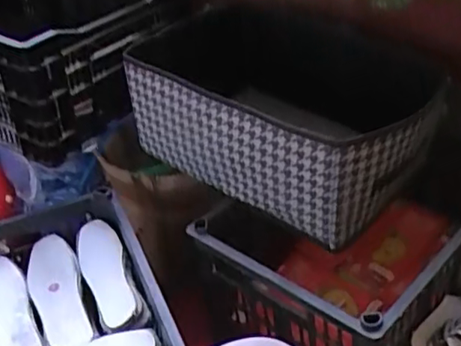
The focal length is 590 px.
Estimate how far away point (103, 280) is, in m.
0.874
